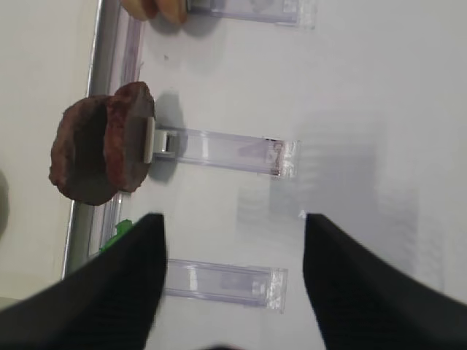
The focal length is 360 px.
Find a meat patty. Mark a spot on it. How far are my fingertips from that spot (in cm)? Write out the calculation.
Where the fingertips would meet: pixel (234, 236), depth ≈ 12.2 cm
Meat patty: pixel (78, 174), depth ≈ 26.8 cm
Ahead = object depth - fingertip depth = 26.8 - 12.2 = 14.6 cm
Right of the fingertips ≈ -11.7 cm
Down from the fingertips ≈ -1.7 cm
Distance = sqrt(ahead^2 + right^2 + down^2) = sqrt(14.6^2 + (-11.7)^2 + (-1.7)^2) = 18.8 cm
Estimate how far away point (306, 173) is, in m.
0.342
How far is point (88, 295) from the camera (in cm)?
7.0
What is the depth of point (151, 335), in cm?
34.4
